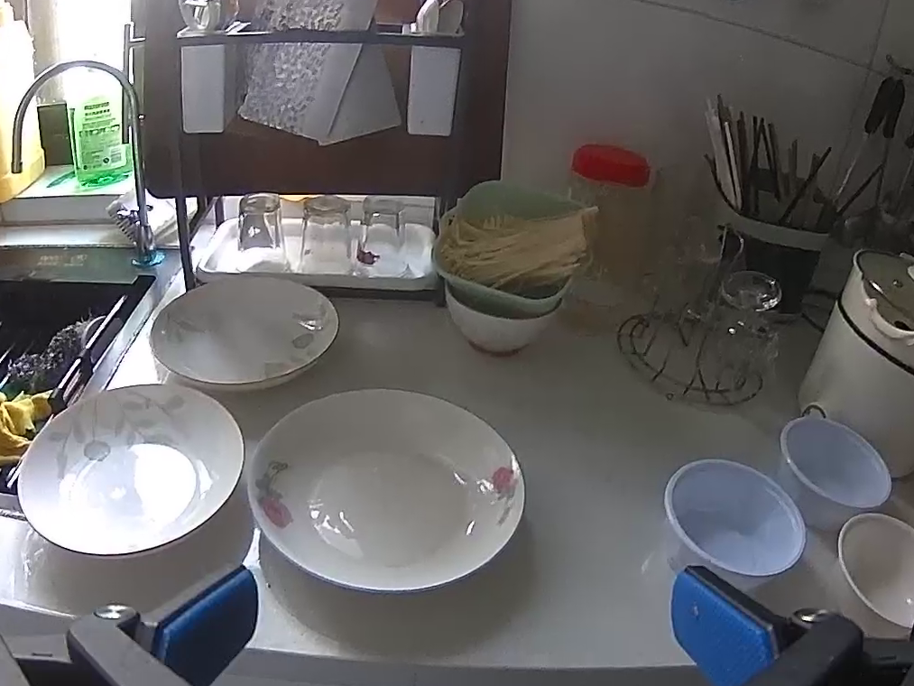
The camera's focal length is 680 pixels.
Query: Camera distance of the leaf-patterned plate seen at x=132, y=466? Tell me briefly.
Result: About 51.2 centimeters from the camera.
Query: Depth to the small white bowl, please. Tell me briefly.
Result: The camera is 50.0 centimeters from the small white bowl.
Query: What's the camera depth reading for the dish rack? Tell me briefly.
Result: 55.3 centimeters or so.
Query: Does a 33 centimeters opening suffice to grasp the rose-patterned plate seen at x=387, y=488 across its width? True or false?
Result: true
Query: What's the straight distance from the white electric pot seen at x=901, y=355 over to the rose-patterned plate seen at x=387, y=488? Tell me briefly.
Result: The distance is about 47.5 centimeters.
